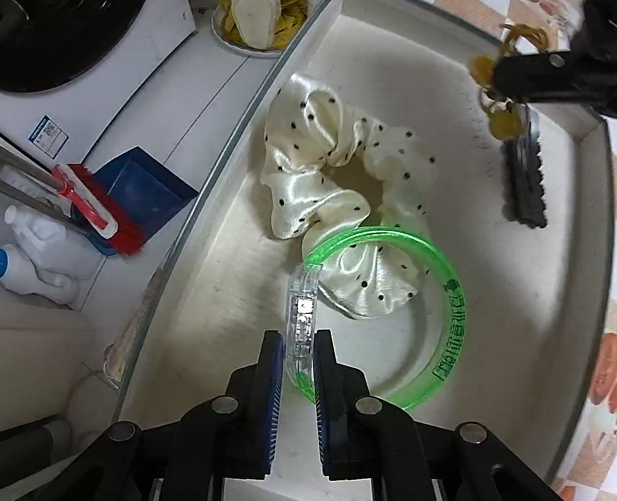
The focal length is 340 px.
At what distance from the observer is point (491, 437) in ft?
0.197

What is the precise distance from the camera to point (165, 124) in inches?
30.69

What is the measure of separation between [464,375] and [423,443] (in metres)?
0.099

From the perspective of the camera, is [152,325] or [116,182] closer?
[152,325]

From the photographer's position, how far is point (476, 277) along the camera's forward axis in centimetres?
15.8

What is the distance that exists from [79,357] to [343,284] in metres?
0.778

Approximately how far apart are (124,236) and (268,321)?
1.860 feet

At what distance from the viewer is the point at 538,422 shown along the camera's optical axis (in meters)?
0.141

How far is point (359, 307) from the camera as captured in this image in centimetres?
13.9

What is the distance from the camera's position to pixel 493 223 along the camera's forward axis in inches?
6.49

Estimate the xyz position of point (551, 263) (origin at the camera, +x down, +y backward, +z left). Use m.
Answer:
(0.007, -0.164, -0.147)

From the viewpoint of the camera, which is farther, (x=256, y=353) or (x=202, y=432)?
(x=256, y=353)

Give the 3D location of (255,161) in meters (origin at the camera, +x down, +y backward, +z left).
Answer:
(-0.044, -0.161, 0.026)

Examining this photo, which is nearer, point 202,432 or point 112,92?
point 202,432

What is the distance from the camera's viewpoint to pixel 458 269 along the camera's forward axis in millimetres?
158

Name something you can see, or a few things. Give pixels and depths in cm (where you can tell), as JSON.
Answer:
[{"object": "white tray", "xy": [404, 8], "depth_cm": 16.9}, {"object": "green bangle", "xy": [450, 313]}]

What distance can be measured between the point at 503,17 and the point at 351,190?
0.263 meters

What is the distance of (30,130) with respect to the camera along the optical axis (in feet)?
1.620
